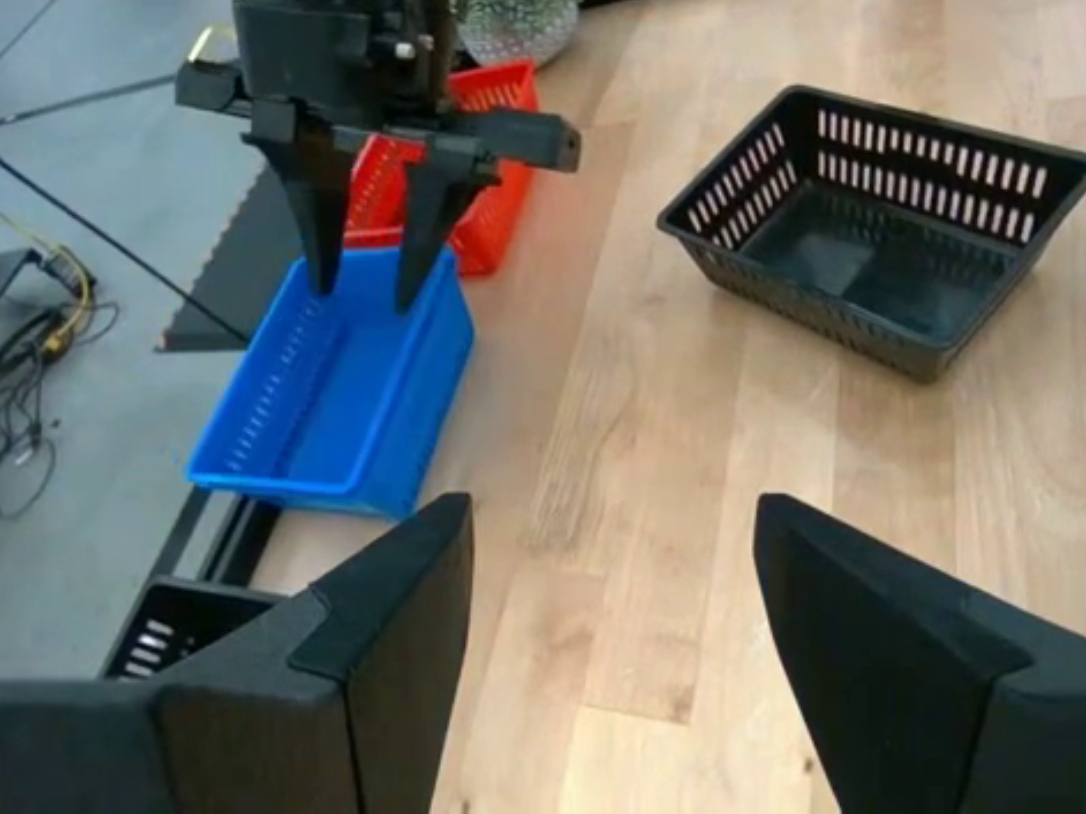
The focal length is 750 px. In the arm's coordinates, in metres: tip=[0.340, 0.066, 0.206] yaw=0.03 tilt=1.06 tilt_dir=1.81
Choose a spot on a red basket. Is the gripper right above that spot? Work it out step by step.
Red basket: at (489, 222)
Where the gripper would land: (792, 806)
Error right in the picture ≈ -0.113 m
Error up in the picture ≈ 0.326 m
Picture right, in the arm's axes = (cos(yaw), sin(yaw)) = (cos(0.03), sin(0.03)) = (1.000, 0.030)
Picture up, in the arm's axes = (-sin(yaw), cos(yaw)) = (-0.030, 1.000)
Move = error right × picture right + error up × picture up = -0.113 × (1.000, 0.030) + 0.326 × (-0.030, 1.000) = (-0.123, 0.323) m
Goal = tip + move = (0.340, 0.066) + (-0.123, 0.323) = (0.217, 0.389) m
Distance to move = √((-0.123)² + 0.323²) = 0.346 m
Lined up (within 0.02 m)? 0.346 ≥ 0.02, so no
